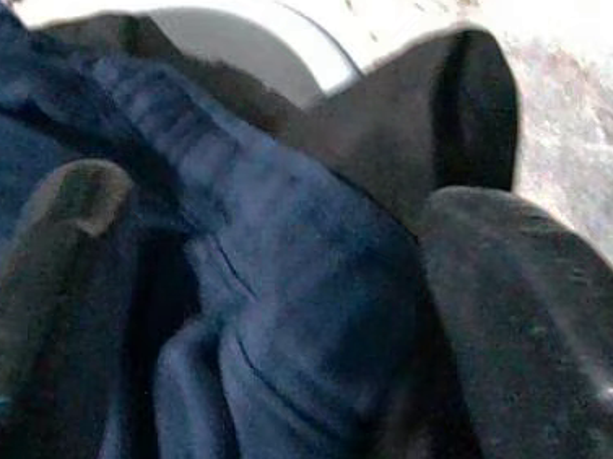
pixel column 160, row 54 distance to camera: 31.3 cm.
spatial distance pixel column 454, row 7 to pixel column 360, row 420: 93.8 cm.
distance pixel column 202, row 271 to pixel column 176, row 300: 1.1 cm.
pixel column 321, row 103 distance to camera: 20.6 cm.
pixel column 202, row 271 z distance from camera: 18.3 cm.
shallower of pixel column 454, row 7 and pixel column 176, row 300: Pixel column 176, row 300.
